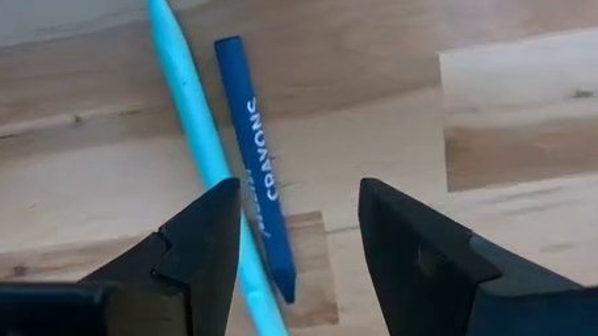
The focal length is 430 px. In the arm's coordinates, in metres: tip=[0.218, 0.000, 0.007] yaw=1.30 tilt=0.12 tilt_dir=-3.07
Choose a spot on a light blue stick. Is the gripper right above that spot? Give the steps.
Light blue stick: at (196, 135)
Spot straight below the gripper: (304, 166)
Gap right in the image: about -0.033 m
Gap up in the image: about 0.011 m
Image right, in the arm's axes = (cos(yaw), sin(yaw)) = (cos(1.30), sin(1.30)) = (0.267, 0.964)
Image up, in the arm's axes = (-sin(yaw), cos(yaw)) = (-0.964, 0.267)
Move = gap right * image right + gap up * image up = -0.033 * (0.267, 0.964) + 0.011 * (-0.964, 0.267) = (-0.019, -0.029) m
Goal = tip + move = (0.218, 0.000) + (-0.019, -0.029) = (0.199, -0.029) m
Distance to move = sqrt((-0.019)^2 + (-0.029)^2) = 0.035 m
Lined up (within 0.02 m)? 0.035 >= 0.02, so no
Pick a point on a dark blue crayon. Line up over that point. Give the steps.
Dark blue crayon: at (254, 180)
Spot straight below the gripper: (304, 166)
Gap right in the image: about -0.015 m
Gap up in the image: about -0.003 m
Image right, in the arm's axes = (cos(yaw), sin(yaw)) = (cos(1.30), sin(1.30)) = (0.267, 0.964)
Image up, in the arm's axes = (-sin(yaw), cos(yaw)) = (-0.964, 0.267)
Move = gap right * image right + gap up * image up = -0.015 * (0.267, 0.964) + (-0.003) * (-0.964, 0.267) = (-0.001, -0.015) m
Goal = tip + move = (0.218, 0.000) + (-0.001, -0.015) = (0.217, -0.015) m
Distance to move = sqrt((-0.001)^2 + (-0.015)^2) = 0.015 m
Lined up before moving (within 0.02 m)? 0.015 < 0.02, so yes
